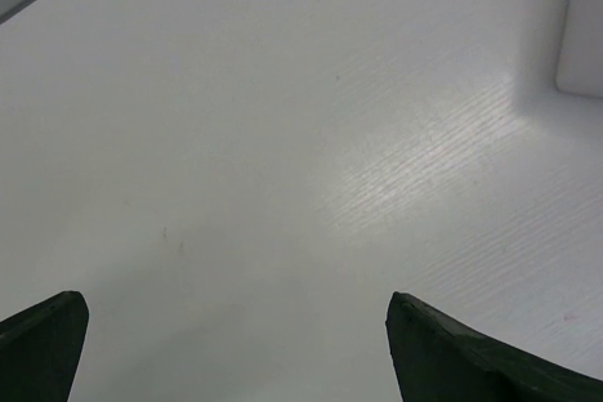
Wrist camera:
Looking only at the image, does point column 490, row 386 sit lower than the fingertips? Yes.
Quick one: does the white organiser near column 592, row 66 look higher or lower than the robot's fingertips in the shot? In the shot, the white organiser near column 592, row 66 appears higher than the robot's fingertips.
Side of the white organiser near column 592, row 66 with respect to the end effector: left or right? From what I can see, right.
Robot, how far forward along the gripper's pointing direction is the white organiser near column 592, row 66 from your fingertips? Approx. 21.2 centimeters.
